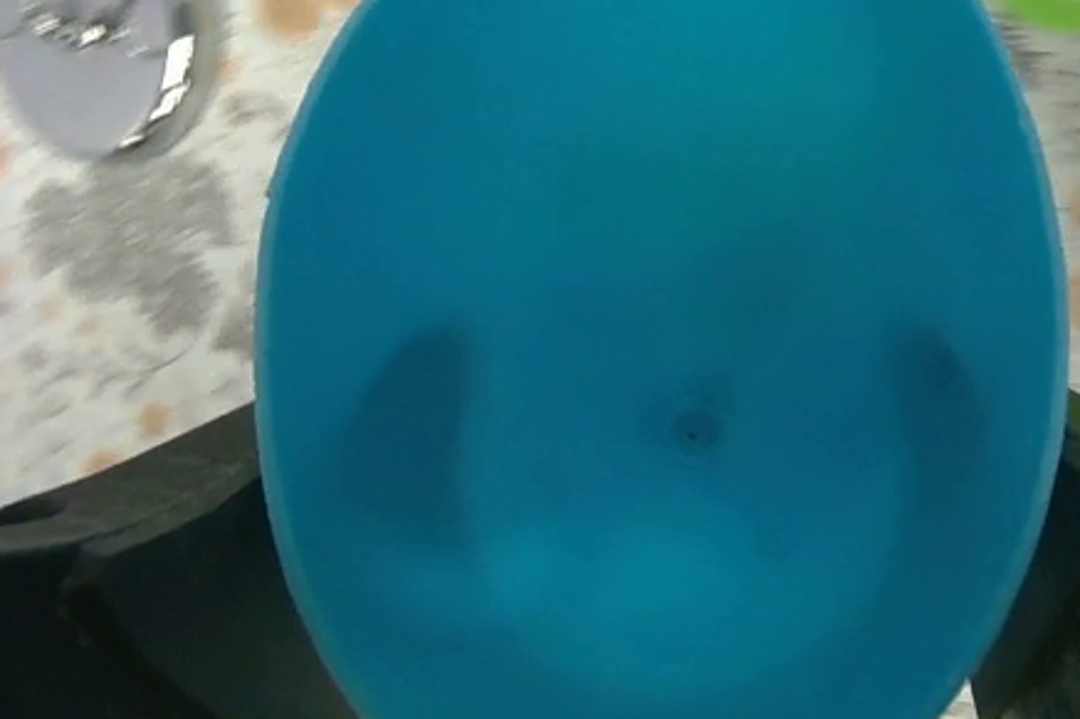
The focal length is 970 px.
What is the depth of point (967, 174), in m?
0.096
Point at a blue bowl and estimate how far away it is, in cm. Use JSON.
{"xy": [675, 334], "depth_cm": 12.4}
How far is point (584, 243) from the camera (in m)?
0.120
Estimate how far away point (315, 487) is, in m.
0.081
